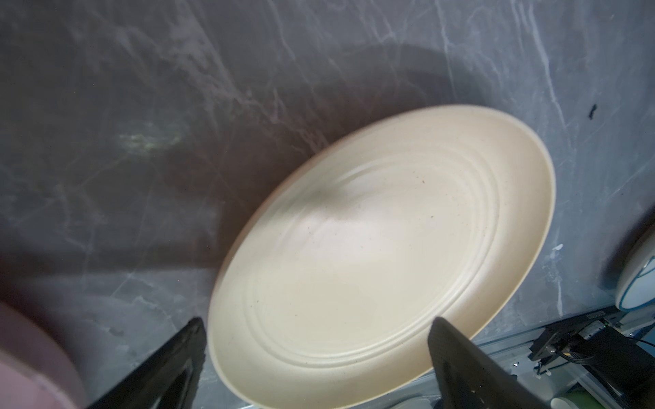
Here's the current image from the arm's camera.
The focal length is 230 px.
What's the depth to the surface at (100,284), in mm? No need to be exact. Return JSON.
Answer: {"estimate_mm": 103}
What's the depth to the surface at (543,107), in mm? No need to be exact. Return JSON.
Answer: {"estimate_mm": 132}
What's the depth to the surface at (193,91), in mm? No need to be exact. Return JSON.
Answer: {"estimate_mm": 81}
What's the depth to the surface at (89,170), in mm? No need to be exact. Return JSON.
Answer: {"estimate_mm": 83}
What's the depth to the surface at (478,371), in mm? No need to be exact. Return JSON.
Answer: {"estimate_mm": 70}
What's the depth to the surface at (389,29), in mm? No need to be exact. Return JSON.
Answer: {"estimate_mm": 91}
